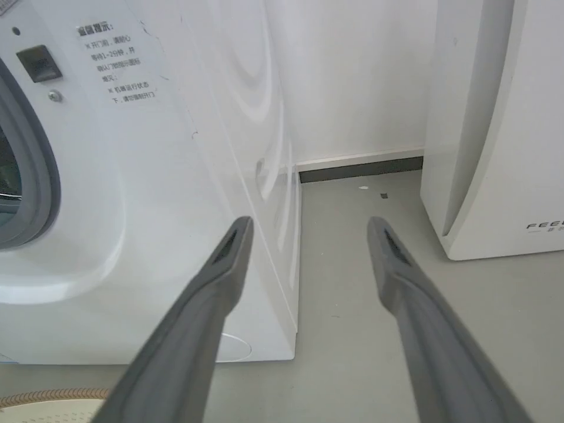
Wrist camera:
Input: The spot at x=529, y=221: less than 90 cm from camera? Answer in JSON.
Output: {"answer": true}
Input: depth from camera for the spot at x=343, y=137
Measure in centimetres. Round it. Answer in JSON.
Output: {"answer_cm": 77}
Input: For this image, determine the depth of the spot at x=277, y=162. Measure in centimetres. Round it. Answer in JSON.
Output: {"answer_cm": 51}
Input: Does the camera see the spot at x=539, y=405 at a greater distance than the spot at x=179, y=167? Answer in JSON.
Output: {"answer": true}
